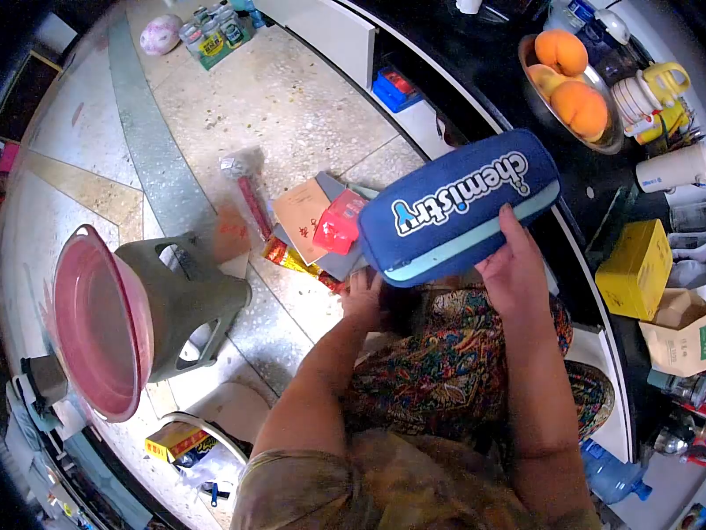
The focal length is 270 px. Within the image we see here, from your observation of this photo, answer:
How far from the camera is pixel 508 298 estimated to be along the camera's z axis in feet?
0.774

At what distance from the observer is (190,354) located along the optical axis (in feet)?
2.318

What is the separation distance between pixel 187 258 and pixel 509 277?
0.802m

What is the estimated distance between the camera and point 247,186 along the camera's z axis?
66.8cm

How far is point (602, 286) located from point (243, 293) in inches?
31.55

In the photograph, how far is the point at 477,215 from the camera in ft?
0.787

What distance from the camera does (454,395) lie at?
269mm

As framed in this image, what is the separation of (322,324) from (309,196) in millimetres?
329

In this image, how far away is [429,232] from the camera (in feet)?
0.824

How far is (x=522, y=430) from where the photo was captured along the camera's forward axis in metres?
0.221

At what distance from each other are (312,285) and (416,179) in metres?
0.494

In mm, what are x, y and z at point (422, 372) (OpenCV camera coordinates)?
(85, 132, 309)

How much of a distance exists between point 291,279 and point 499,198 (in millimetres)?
570

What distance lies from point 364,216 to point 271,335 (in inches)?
21.71

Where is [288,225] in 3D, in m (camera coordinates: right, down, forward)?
(-0.157, -0.094, 0.639)

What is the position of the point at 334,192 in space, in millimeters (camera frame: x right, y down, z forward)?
(-47, -175, 647)

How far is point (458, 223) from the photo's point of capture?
24.4 centimetres

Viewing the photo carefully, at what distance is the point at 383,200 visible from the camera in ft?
0.869
